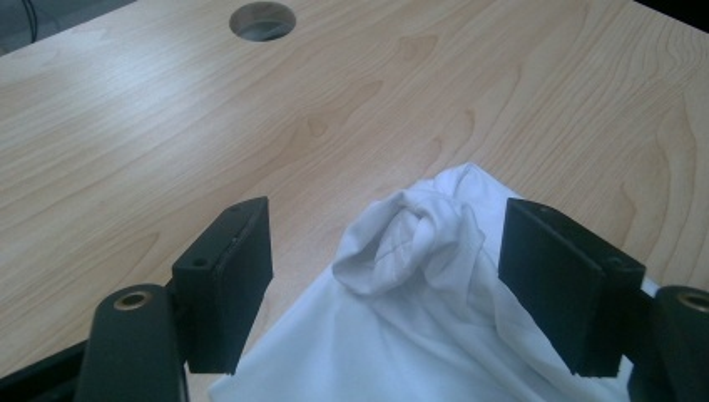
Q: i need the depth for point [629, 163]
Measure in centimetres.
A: About 21.8 centimetres
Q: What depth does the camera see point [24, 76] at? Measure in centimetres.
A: About 23.1 centimetres
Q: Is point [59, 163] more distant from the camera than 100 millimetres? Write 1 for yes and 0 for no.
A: 1
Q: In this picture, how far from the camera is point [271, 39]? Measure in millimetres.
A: About 262 millimetres
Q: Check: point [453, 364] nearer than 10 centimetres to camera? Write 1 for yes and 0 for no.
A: 0
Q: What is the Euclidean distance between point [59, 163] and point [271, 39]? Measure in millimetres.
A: About 155 millimetres
